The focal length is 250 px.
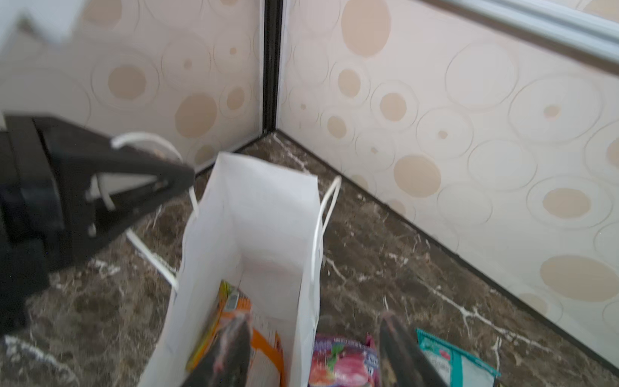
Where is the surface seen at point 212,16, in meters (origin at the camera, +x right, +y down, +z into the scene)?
(-0.187, -0.319, 0.477)

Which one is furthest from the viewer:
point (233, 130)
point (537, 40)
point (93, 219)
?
point (233, 130)

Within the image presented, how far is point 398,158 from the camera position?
0.581 meters

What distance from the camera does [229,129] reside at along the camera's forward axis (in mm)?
680

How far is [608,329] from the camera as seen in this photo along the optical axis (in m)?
0.482

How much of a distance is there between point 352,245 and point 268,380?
28.6 centimetres

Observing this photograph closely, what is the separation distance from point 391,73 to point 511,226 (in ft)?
1.214

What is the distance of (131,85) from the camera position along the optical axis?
43.6 centimetres

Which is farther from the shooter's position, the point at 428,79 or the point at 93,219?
the point at 428,79

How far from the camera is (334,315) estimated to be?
458mm

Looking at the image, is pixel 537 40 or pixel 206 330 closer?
pixel 206 330

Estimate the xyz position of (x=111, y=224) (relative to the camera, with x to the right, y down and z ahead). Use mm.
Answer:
(-117, 17, 153)

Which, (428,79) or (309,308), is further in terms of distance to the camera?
(428,79)

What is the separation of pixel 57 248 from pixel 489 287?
0.676m

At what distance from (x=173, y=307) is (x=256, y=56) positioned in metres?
0.578

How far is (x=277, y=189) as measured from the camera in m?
0.297

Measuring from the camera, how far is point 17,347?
36.7cm

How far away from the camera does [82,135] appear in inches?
5.39

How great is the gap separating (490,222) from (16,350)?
0.810 meters

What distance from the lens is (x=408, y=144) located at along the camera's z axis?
54.6 centimetres

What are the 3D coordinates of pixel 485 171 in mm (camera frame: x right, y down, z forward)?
(337, -41, 477)

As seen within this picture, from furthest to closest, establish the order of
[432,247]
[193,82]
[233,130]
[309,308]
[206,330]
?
1. [233,130]
2. [432,247]
3. [193,82]
4. [206,330]
5. [309,308]

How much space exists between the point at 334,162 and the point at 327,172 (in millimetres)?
49
